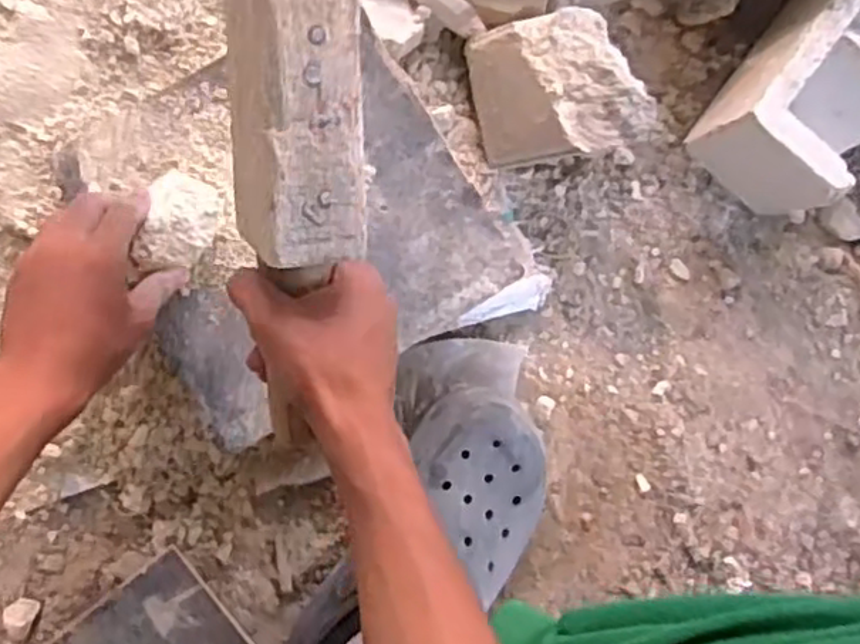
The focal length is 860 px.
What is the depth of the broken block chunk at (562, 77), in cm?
65.9
